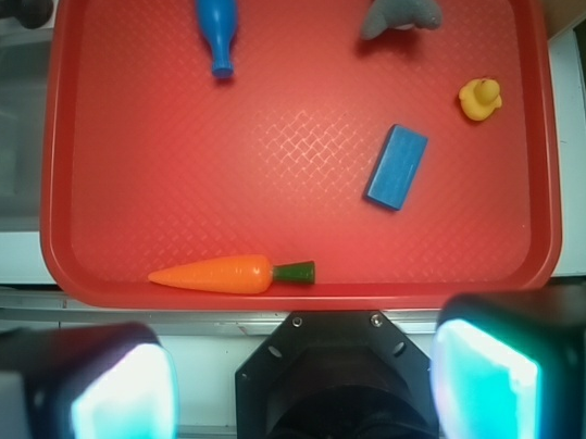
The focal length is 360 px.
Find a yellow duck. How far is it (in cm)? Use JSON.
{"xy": [481, 98], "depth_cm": 28.1}
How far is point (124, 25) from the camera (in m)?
0.294
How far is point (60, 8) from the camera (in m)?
0.278
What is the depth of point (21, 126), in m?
0.293
